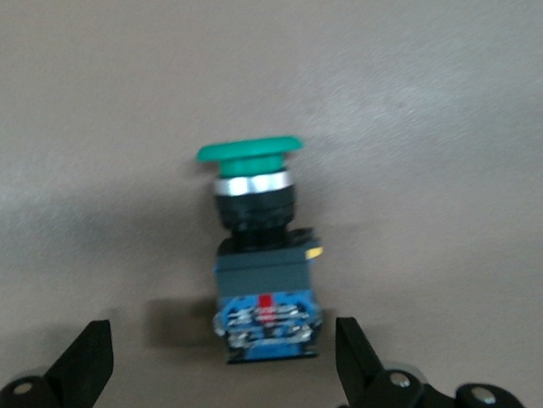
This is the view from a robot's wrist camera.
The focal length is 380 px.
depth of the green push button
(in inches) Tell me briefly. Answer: Roughly 5.0 inches from the viewpoint.
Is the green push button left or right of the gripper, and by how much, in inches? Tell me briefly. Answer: For the green push button: 0.4 inches right.
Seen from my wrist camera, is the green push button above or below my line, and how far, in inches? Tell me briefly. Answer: You need 2.9 inches up.
